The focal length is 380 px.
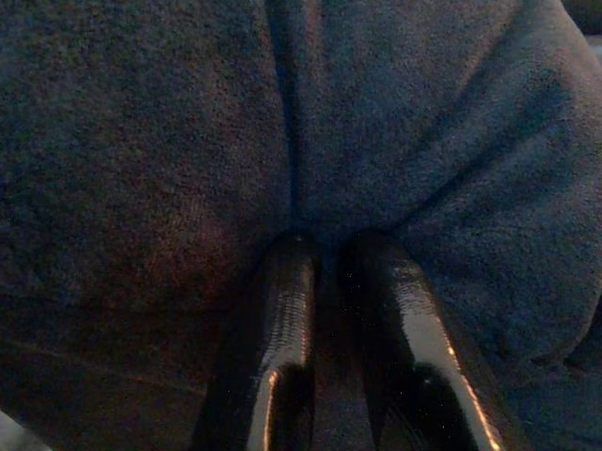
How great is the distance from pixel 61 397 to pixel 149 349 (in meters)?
0.041

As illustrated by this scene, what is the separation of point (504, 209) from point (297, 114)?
0.057 meters

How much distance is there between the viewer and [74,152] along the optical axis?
70 millimetres

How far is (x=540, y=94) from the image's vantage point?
0.311 feet

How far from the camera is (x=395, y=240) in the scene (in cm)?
9.1

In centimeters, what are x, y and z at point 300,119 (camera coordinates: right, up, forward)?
(-0.1, 2.3, 8.5)

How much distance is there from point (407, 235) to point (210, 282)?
0.051m

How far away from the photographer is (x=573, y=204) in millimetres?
94

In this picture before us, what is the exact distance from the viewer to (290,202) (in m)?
0.094

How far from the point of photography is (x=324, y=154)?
91mm

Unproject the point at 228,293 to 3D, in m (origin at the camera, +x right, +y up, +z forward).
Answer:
(-0.019, -0.017, 0.091)

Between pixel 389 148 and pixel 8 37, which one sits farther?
pixel 389 148

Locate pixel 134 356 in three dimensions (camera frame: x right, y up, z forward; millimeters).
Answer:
(-41, -32, 90)

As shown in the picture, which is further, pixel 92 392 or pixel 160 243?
pixel 92 392

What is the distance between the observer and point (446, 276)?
0.096 m

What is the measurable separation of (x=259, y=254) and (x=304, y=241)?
11mm

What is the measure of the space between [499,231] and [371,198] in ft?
0.109

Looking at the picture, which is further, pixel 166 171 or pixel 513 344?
pixel 513 344

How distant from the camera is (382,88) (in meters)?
0.088

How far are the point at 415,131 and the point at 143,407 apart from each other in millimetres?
109

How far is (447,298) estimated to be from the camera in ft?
0.315
